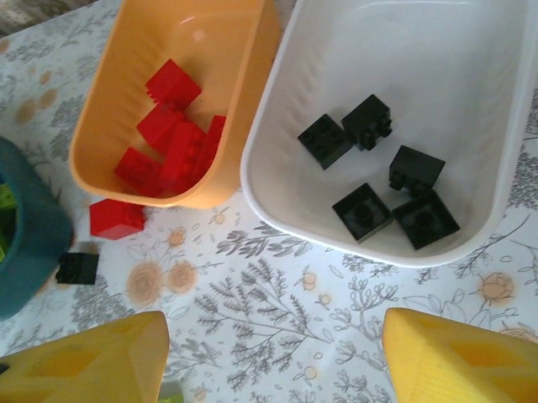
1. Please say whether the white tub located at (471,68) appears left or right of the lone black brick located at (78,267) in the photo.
right
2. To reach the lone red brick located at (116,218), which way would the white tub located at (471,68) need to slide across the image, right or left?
left
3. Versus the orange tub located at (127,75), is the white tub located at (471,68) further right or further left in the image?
right
